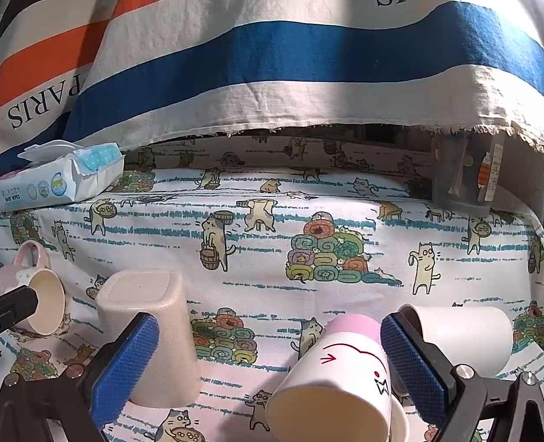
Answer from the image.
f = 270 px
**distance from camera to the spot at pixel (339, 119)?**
0.250 m

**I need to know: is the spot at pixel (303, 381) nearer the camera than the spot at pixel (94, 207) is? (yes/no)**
yes

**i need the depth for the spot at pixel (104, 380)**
0.057 m

